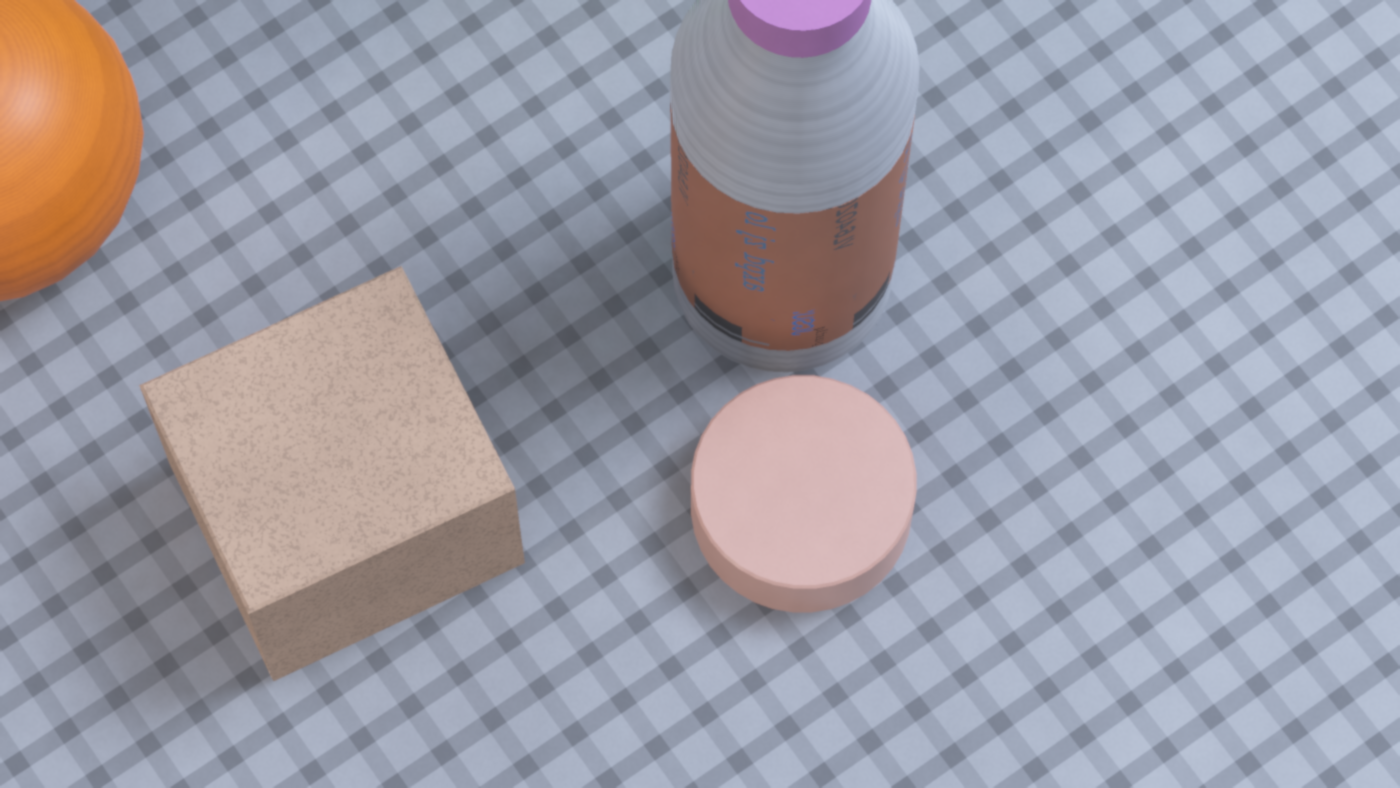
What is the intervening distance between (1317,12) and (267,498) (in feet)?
0.973

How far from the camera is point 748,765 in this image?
2.931 feet

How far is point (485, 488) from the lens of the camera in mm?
857

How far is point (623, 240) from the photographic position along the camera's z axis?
3.080ft

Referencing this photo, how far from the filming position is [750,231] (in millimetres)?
848

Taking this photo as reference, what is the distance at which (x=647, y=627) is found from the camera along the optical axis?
90.5 centimetres

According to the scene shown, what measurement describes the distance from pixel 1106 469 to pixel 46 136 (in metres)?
0.262

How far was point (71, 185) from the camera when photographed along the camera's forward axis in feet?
2.896

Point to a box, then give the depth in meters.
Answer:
[337, 472], 0.858 meters

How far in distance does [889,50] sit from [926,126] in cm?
14.0

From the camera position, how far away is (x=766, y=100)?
0.802 metres

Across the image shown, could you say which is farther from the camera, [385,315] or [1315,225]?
[1315,225]

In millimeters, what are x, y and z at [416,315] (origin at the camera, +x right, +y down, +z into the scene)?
(-64, -18, 871)

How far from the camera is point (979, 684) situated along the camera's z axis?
2.954ft

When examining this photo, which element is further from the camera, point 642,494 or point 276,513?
point 642,494

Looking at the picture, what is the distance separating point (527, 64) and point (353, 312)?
11.1 cm

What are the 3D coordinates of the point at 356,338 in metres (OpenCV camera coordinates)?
(-0.078, -0.013, 0.869)
